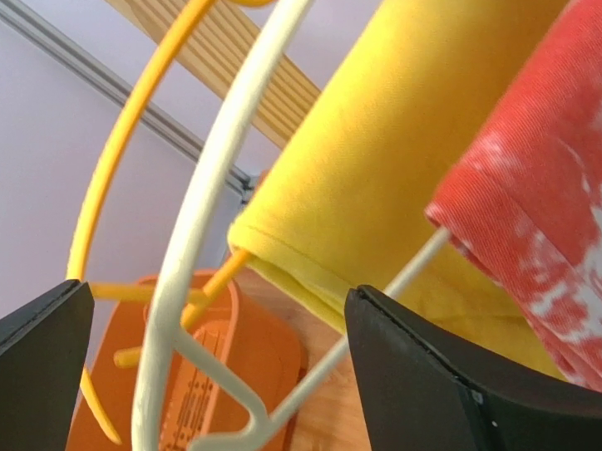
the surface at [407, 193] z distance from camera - 10 in.
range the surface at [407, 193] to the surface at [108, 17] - 24 in.
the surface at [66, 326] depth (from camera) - 5 in.
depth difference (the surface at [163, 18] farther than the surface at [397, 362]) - 7 in.
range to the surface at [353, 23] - 23 in.
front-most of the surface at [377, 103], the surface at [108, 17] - The surface at [377, 103].
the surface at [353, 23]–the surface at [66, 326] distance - 21 in.
